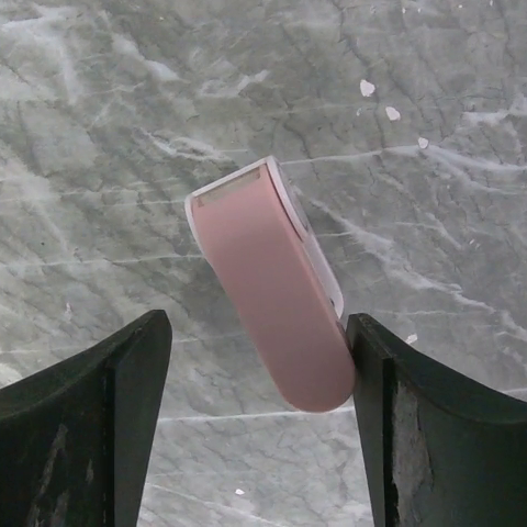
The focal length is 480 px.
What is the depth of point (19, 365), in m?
0.172
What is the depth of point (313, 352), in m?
0.119
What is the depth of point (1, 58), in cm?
12.3
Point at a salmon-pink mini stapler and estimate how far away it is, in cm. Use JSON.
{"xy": [248, 224], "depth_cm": 10.8}
